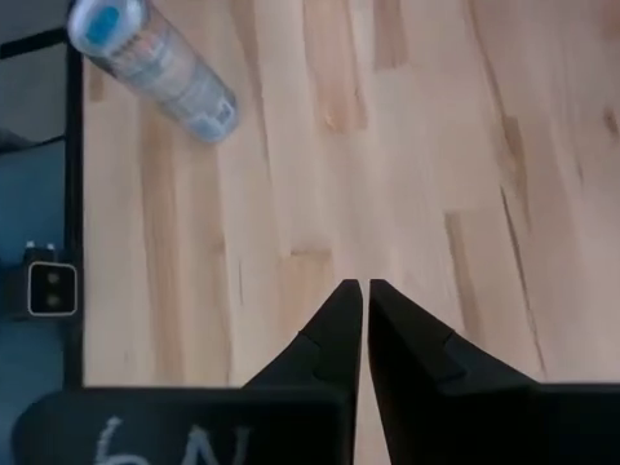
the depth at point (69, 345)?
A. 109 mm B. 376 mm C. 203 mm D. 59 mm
B
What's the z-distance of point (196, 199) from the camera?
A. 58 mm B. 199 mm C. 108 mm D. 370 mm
D
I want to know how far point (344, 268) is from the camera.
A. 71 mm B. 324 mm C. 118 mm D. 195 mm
B
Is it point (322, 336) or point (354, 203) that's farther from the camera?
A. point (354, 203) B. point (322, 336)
A
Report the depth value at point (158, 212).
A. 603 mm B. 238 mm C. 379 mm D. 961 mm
C
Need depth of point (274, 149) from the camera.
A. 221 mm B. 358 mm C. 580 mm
B
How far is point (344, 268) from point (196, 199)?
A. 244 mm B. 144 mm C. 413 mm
B
